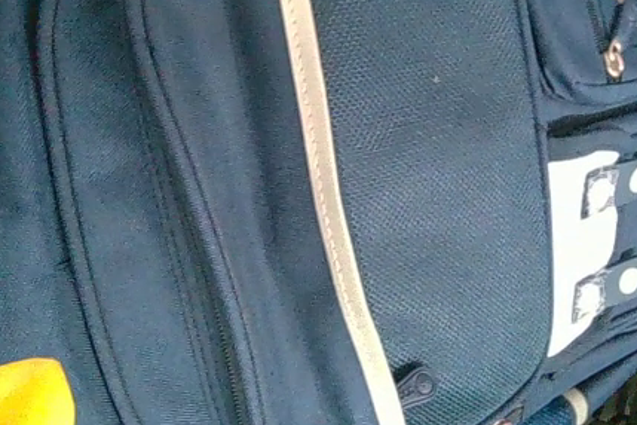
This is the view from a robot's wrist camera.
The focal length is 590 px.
Operator: Would the gripper have to move left or right to meet the backpack located at (455, 125)?
Robot: Right.
Operator: would 10 inches of forward travel leave the gripper short of the backpack located at (455, 125)
Answer yes or no.
Robot: No.
